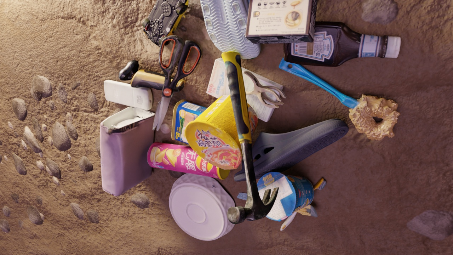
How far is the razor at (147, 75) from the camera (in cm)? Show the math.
Edges: (122, 69), (179, 91)
True span across the view ≈ 14.8 cm
Apparent span = √((179 − 122)² + (91 − 69)²) = 61 px
Focal length ≈ 320 px
Depth = focal length × true span / apparent span = 320 × 14.8 / 61 = 77.6 cm
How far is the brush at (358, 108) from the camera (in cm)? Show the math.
Edges: (279, 67), (399, 114)
True span across the view ≈ 24.9 cm
Apparent span = √((399 − 279)² + (114 − 67)²) = 129 px
Depth = focal length × true span / apparent span = 320 × 24.9 / 129 = 61.8 cm
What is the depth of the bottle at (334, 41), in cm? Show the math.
Edges: (283, 44), (400, 44)
True span across the view ≈ 21.1 cm
Apparent span = 400 − 283 = 117 px
Depth = focal length × true span / apparent span = 320 × 21.1 / 117 = 57.7 cm
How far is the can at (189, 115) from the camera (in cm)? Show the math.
Edges: (191, 102), (178, 141)
True span across the view ≈ 9.8 cm
Apparent span = √((191 − 178)² + (141 − 102)²) = 41 px
Depth = focal length × true span / apparent span = 320 × 9.8 / 41 = 76.5 cm
